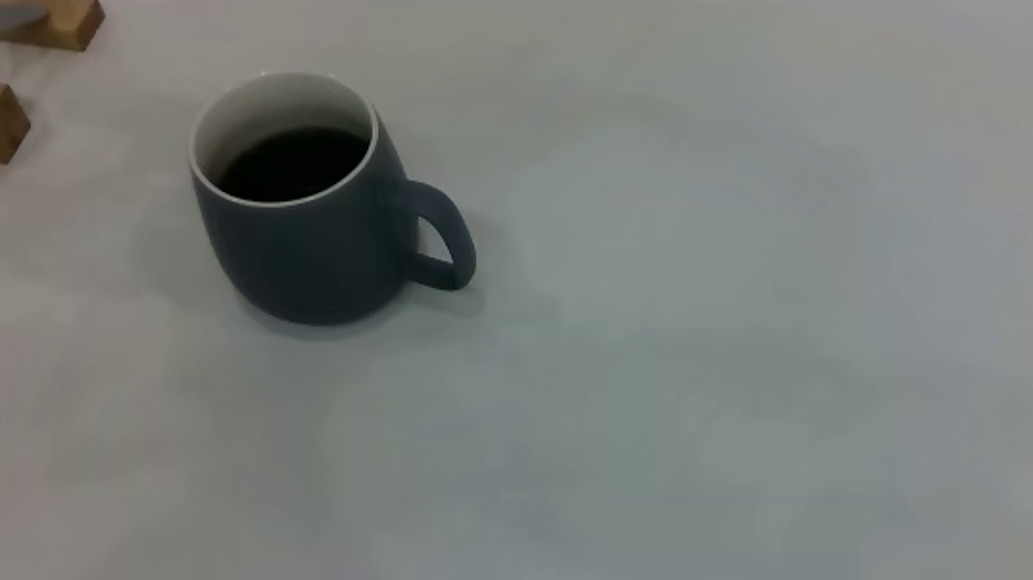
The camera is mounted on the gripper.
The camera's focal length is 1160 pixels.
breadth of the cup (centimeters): 9
